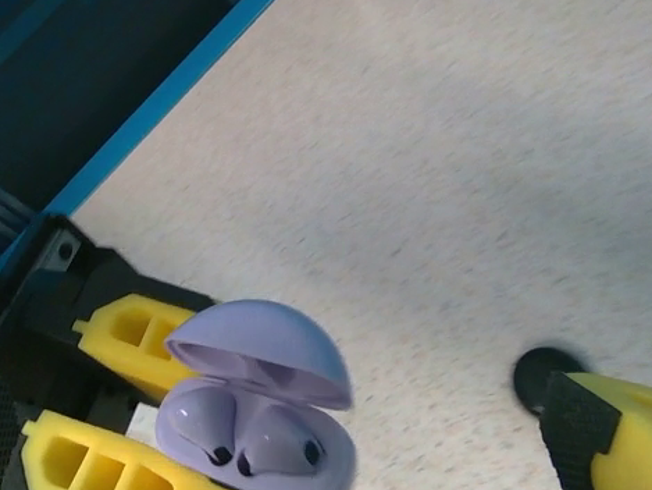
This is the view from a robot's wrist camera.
[request] I want to know how far the lilac case is from the camera. (in inches) Round it. Leave out the unit.
[reply] 5
